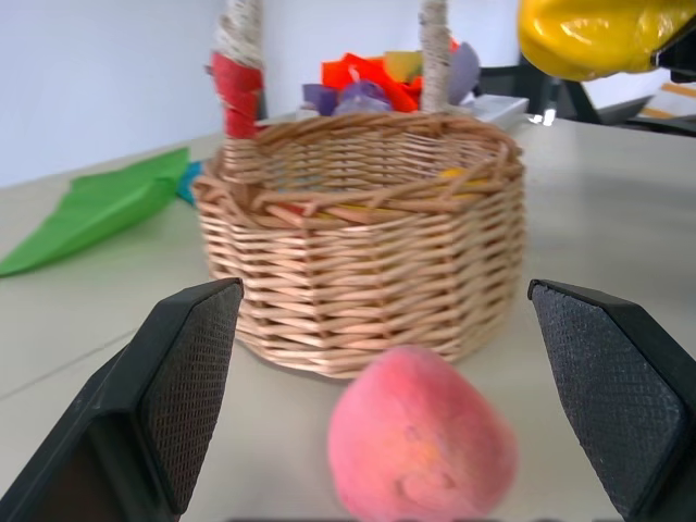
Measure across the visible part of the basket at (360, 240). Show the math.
Physical span: about 17.3 cm
Opposite edges: (208, 258), (524, 221)
Span in the image = sqrt((524 - 208)^2 + (258 - 221)^2) = 318 px
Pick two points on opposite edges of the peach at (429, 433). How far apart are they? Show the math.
Physical span: about 6.6 cm
Opposite edges: (328, 433), (512, 433)
Span in the image = 512 - 328 = 184 px
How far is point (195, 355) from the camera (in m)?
0.074
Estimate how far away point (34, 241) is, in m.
0.371
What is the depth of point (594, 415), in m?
0.078
